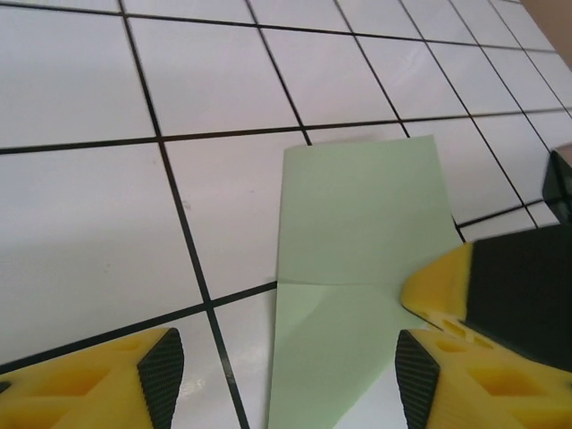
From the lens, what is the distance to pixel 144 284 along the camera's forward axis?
0.170 m

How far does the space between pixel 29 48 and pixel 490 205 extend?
1.143ft

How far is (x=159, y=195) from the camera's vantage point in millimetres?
192

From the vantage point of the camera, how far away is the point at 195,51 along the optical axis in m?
0.245

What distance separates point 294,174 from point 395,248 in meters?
0.084

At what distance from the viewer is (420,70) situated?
35.1 cm

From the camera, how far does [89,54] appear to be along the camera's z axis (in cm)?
21.1

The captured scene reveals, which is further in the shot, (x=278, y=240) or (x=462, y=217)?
(x=462, y=217)

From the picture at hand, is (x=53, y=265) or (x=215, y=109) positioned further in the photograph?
(x=215, y=109)

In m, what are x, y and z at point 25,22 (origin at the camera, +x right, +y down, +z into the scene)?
(-0.150, -0.113, 0.204)

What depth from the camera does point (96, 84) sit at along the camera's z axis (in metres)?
0.205

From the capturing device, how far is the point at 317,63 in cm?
29.1

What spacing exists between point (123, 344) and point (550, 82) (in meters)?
0.584

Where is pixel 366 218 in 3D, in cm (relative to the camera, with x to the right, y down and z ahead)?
(5.6, 0.1, 24.1)

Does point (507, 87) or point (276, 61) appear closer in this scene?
point (276, 61)

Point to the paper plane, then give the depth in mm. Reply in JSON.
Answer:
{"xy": [358, 214], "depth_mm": 240}

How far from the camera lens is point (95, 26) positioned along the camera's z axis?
221mm

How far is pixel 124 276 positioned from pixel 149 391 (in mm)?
102
